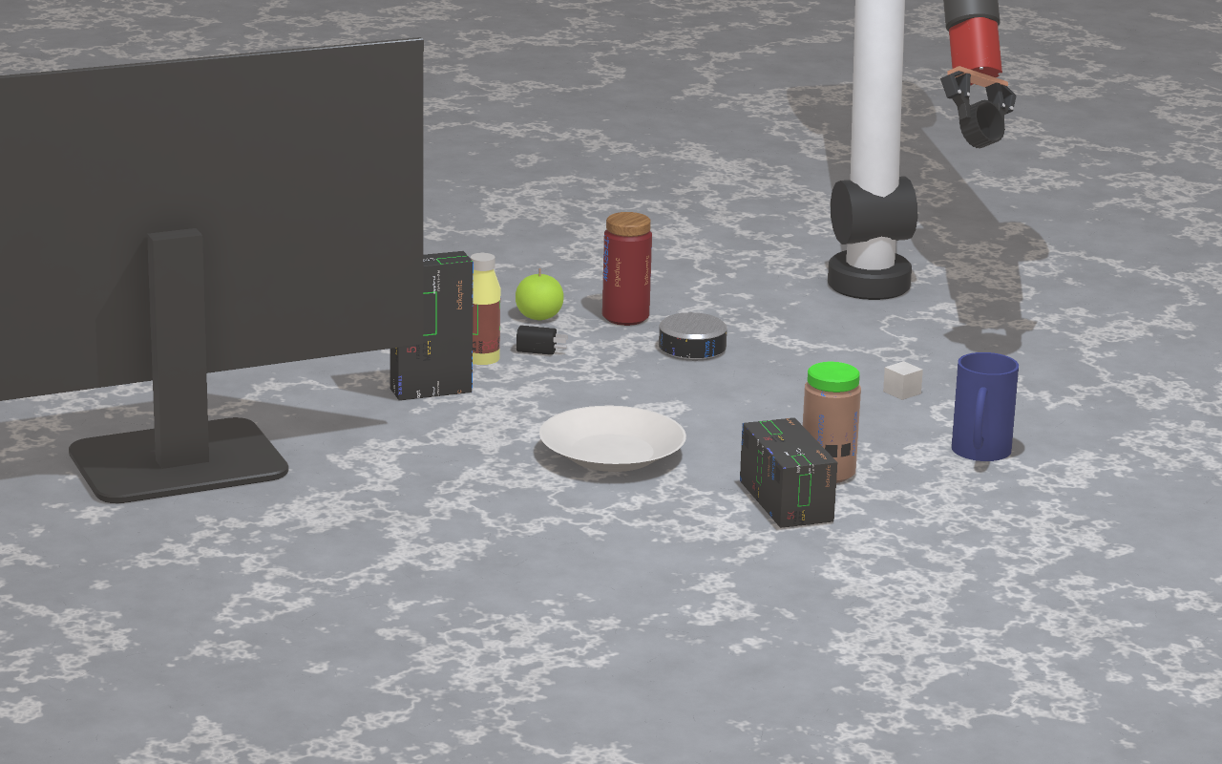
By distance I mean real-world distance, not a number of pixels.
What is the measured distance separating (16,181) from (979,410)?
109.7 centimetres

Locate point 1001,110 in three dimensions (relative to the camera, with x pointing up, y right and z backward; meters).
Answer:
(0.326, 0.470, -3.454)

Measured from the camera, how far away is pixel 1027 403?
3.48 meters

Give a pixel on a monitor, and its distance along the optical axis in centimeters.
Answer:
(206, 239), 316.4 centimeters

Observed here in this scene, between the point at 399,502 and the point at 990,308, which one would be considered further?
the point at 990,308

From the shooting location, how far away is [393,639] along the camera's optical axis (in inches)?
112.97

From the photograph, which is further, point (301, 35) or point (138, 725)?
point (301, 35)

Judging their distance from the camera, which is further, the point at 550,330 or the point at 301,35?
the point at 301,35

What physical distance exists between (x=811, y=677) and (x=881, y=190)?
1.10 meters

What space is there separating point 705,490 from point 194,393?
579mm

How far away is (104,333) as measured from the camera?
3.15 metres

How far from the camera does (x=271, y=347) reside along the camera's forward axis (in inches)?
127.69

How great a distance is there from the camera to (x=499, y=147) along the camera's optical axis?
4.36 meters

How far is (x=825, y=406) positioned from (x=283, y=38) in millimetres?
1964

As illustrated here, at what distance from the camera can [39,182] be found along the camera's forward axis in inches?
120.54

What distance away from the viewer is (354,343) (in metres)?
3.28

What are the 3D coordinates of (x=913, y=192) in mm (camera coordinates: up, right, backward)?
(249, 397, -3779)

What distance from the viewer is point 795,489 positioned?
3.12m

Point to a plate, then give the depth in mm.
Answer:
[612, 436], 3344 mm
